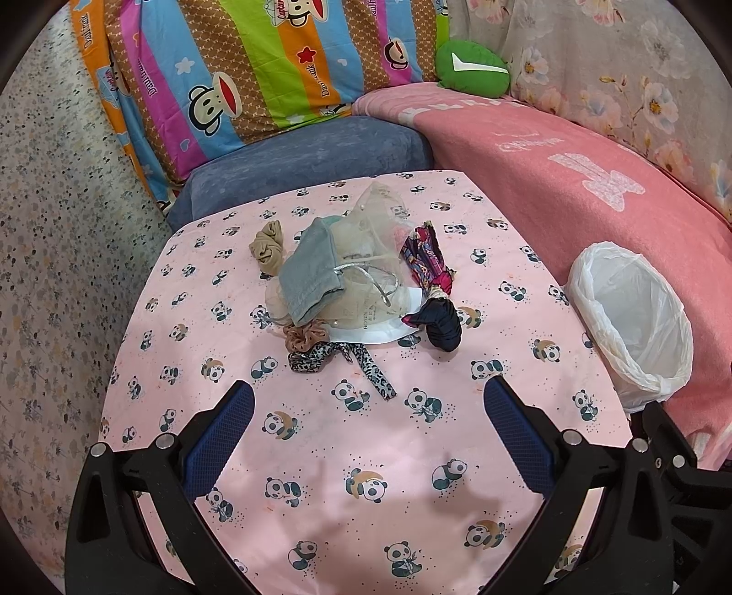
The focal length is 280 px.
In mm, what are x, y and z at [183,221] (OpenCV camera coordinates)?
(-649, -268, 816)

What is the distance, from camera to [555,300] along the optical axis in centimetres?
30.3

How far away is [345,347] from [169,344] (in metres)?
0.264

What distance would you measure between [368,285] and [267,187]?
53.2cm

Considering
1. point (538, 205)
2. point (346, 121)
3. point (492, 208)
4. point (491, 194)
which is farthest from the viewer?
point (346, 121)

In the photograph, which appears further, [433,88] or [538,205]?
[433,88]

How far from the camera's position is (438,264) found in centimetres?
33.5

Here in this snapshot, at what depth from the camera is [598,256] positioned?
0.327m

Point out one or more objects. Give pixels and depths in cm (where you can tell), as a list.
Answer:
- leopard-print band (371, 372)
- counter (366, 458): 22.2 cm
- tan scrunchie (302, 336): 29.0 cm
- translucent drawstring pouch (370, 256)
- striped cartoon pillow (256, 69): 65.1 cm
- white paper tag (379, 330): 28.8 cm

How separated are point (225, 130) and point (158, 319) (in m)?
0.748

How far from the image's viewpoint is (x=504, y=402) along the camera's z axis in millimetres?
92

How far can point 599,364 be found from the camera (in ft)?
0.775

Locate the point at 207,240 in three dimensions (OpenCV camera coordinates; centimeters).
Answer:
(-31.4, -11.3, 48.4)

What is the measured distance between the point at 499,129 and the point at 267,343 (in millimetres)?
762

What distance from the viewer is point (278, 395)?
10.65 inches

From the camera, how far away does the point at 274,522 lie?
0.184m

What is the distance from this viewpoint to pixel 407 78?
959mm
